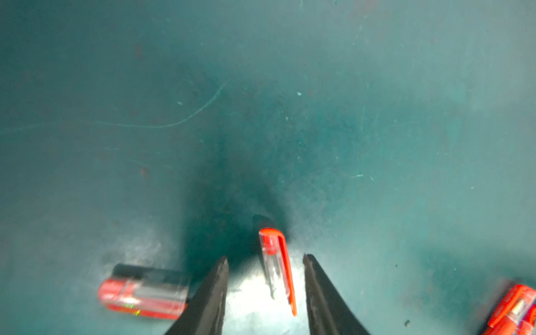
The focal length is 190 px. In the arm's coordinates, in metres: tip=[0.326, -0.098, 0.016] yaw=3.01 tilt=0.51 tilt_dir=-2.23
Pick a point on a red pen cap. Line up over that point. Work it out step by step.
Red pen cap: pixel (277, 261)
Spot straight below the gripper: (263, 264)
Gap right in the image: about 0.007 m
Gap up in the image: about 0.001 m
Image right, in the arm's axes = (cos(yaw), sin(yaw)) = (cos(3.01), sin(3.01)) = (-0.991, 0.131)
Image up, in the arm's axes = (-sin(yaw), cos(yaw)) = (-0.131, -0.991)
Move = gap right * image right + gap up * image up = 0.007 * (-0.991, 0.131) + 0.001 * (-0.131, -0.991) = (-0.007, 0.000) m
New position = tip + move = (0.326, -0.098) + (-0.007, 0.000) = (0.319, -0.098) m
Length of the move = sqrt((-0.007)^2 + 0.000^2) = 0.007 m
Already lined up (within 0.02 m)? 0.007 < 0.02, so yes
